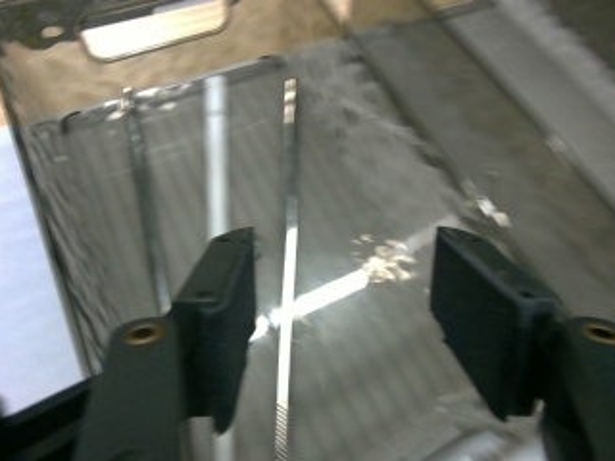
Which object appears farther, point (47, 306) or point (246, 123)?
point (246, 123)

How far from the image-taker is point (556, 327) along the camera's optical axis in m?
0.070

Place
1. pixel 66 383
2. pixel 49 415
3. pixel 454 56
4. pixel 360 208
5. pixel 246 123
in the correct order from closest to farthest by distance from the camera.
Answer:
1. pixel 49 415
2. pixel 66 383
3. pixel 454 56
4. pixel 360 208
5. pixel 246 123

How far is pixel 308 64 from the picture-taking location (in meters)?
0.256

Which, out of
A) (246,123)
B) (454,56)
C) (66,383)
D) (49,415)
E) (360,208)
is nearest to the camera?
(49,415)

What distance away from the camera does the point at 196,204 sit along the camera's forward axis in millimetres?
238

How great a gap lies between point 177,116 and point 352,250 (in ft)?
0.460

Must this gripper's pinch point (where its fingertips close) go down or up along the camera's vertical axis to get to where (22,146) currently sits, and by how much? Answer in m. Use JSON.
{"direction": "up", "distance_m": 0.039}

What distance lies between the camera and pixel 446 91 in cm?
23.1

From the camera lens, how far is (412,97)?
0.261m

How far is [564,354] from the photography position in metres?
0.065

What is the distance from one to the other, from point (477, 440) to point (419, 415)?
0.030m

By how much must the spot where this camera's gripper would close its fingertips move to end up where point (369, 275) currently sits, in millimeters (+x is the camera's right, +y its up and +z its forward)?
(23, -17, 113)

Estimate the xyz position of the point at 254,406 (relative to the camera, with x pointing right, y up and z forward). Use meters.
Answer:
(-0.024, -0.081, 0.192)

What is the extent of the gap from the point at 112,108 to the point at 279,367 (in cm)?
19.2

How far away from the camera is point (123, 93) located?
0.874 feet

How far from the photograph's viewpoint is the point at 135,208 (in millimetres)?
233

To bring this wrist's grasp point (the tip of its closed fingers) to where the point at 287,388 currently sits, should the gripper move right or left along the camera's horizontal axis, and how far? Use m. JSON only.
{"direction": "left", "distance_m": 0.020}

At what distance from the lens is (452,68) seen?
221 mm

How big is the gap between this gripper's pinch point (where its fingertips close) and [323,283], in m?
0.111

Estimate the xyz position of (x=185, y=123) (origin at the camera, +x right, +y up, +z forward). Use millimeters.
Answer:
(-77, 67, 263)

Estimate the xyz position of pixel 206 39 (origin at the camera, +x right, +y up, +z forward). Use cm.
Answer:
(-6.3, 12.0, 26.1)

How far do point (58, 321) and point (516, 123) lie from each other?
0.240m

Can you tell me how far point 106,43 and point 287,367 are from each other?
20.3 cm

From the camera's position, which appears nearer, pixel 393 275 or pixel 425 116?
pixel 393 275

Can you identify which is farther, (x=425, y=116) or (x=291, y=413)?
(x=425, y=116)

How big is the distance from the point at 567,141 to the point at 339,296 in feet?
0.660
